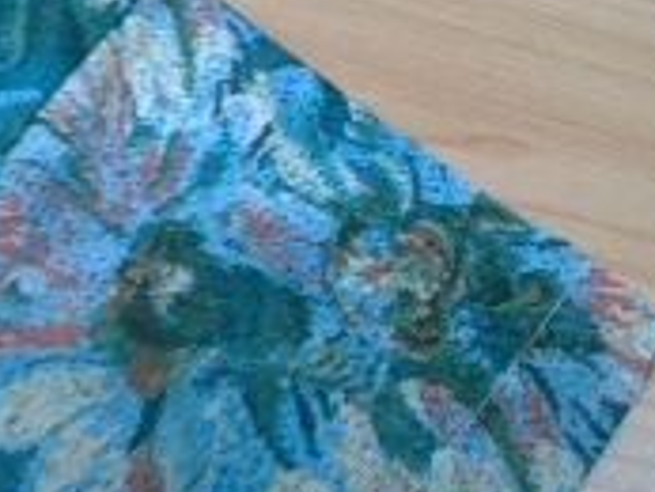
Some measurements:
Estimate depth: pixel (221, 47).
The depth is 16.0 cm.
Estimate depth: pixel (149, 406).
The depth is 12.3 cm.
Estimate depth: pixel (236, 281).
The depth is 13.8 cm.
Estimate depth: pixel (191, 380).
The depth is 12.6 cm.
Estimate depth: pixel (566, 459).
The depth is 12.9 cm.
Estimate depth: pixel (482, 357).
The depth is 13.7 cm.
